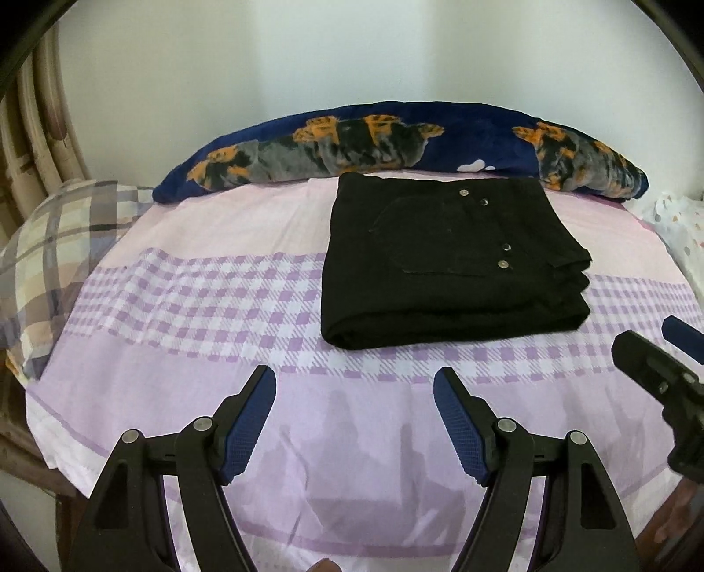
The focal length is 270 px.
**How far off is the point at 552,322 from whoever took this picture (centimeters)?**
~19.8cm

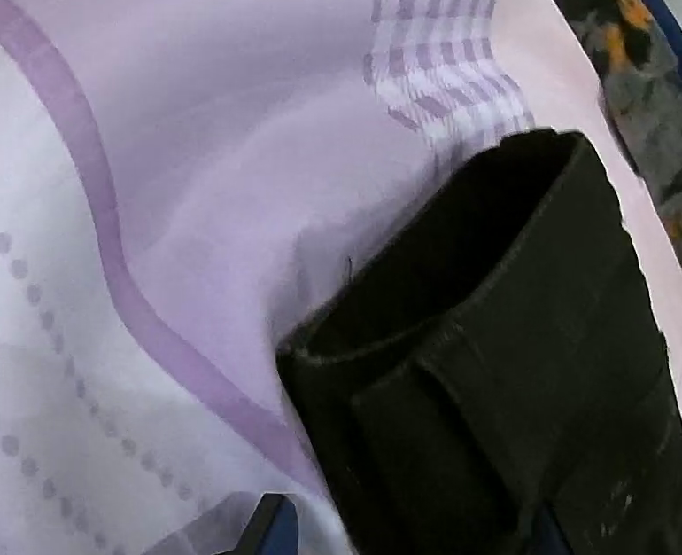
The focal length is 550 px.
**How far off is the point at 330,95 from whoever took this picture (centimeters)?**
~17.8cm

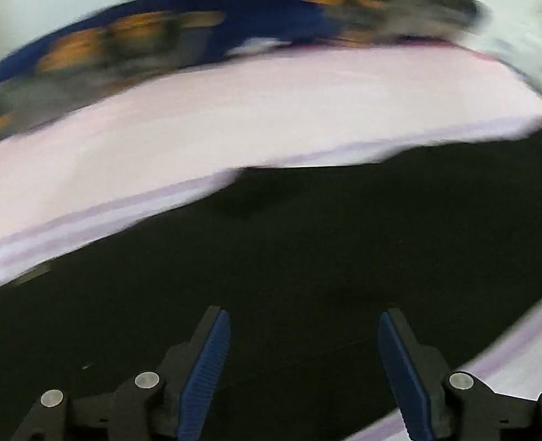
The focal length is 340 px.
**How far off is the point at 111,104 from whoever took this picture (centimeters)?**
~40.0cm

